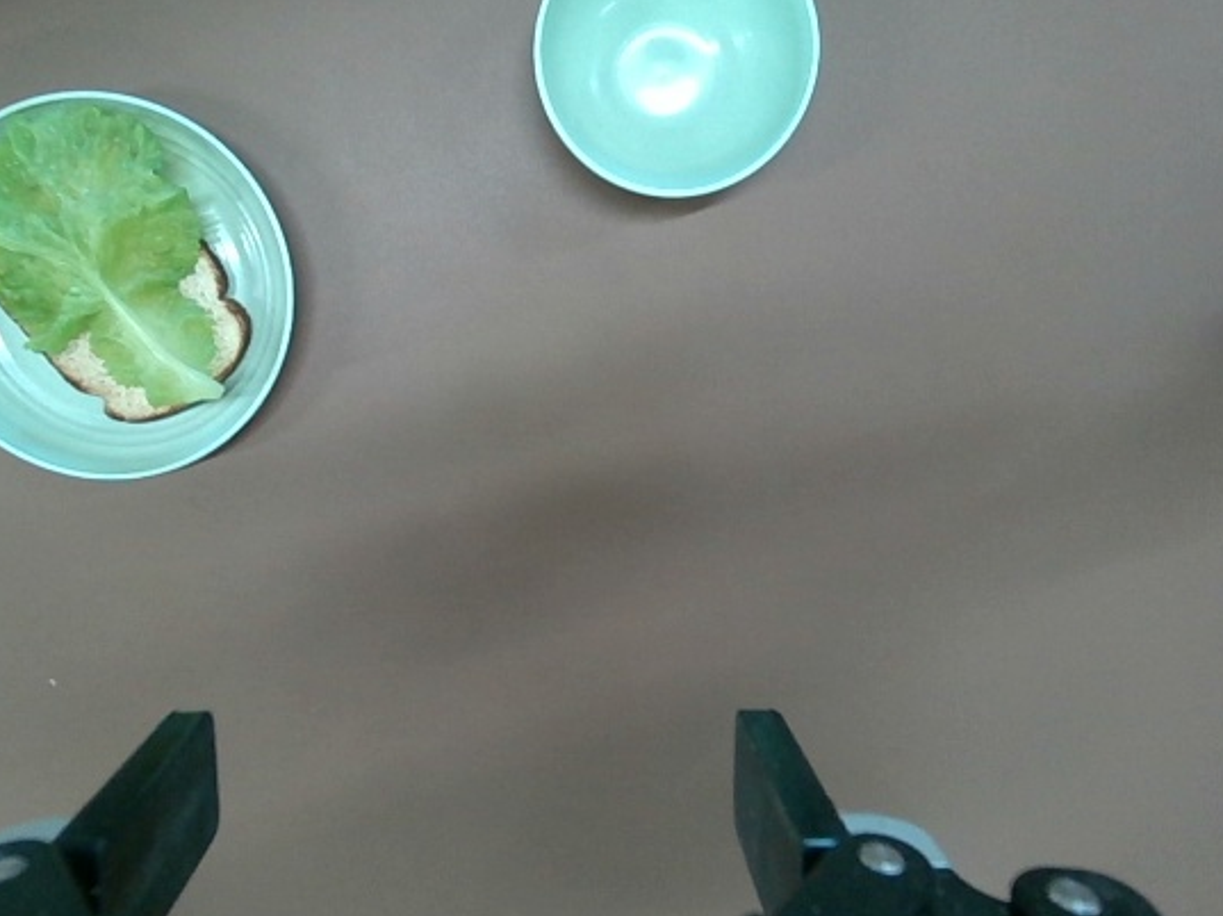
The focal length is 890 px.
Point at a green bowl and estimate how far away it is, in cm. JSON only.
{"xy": [675, 51], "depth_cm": 45.3}
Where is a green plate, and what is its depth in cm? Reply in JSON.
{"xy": [3, 386], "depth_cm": 46.8}
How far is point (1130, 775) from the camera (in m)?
0.530
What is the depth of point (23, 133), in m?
0.431
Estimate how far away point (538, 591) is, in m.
0.508
